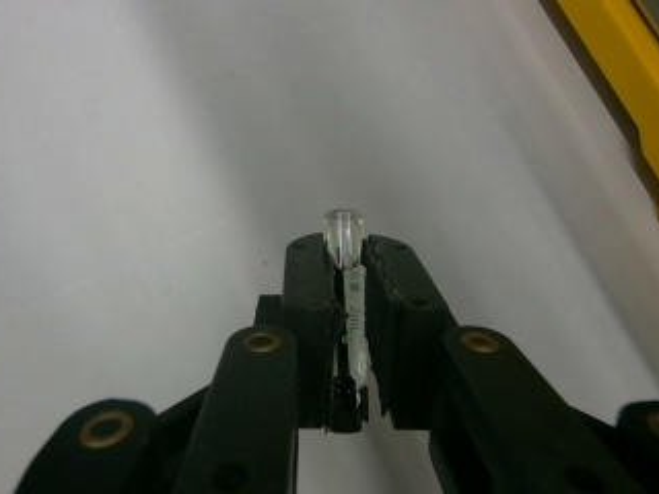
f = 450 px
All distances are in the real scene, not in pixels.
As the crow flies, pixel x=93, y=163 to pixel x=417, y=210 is eleven centimetres.
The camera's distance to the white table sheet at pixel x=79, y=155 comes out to fifteen centimetres.
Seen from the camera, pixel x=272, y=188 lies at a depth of sixteen centimetres.
